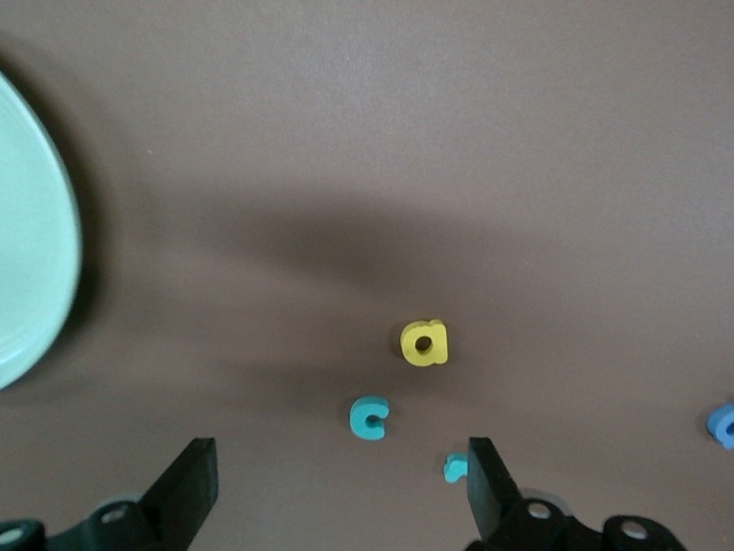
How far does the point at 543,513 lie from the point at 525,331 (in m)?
0.159

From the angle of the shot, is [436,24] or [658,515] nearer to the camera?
[436,24]

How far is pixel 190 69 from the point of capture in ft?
0.680

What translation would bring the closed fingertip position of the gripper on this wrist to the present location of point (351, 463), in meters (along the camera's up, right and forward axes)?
(-0.050, -0.001, 0.109)

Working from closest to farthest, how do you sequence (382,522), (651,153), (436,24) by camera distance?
(436,24) → (651,153) → (382,522)

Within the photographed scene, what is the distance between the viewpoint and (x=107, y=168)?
0.715ft

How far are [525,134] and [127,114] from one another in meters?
0.195

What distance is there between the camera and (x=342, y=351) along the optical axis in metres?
0.252

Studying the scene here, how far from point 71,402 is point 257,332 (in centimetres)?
11.8

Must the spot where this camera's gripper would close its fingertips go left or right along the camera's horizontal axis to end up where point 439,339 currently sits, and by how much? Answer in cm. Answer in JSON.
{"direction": "right", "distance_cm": 4.9}

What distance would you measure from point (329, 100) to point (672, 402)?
0.871 ft

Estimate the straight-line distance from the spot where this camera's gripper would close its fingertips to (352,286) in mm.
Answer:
97

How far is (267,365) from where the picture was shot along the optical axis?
25.2 cm

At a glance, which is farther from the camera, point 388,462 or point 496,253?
point 388,462

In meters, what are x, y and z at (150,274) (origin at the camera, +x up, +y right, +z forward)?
(0.003, -0.116, 0.234)

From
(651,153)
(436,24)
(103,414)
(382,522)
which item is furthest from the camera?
(382,522)

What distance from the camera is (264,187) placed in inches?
8.83

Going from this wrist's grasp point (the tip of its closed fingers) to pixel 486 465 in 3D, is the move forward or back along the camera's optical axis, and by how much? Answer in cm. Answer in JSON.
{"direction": "back", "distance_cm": 3.5}

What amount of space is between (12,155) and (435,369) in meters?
0.240

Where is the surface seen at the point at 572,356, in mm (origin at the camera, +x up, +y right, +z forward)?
(-44, 118, 257)

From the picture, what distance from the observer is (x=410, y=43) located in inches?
8.17

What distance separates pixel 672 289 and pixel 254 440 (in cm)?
25.7

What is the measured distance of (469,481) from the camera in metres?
0.147

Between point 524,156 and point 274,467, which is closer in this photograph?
point 524,156

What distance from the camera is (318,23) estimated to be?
0.204 metres

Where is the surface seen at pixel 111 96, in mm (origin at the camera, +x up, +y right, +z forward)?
(87, -123, 209)

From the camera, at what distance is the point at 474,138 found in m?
0.221
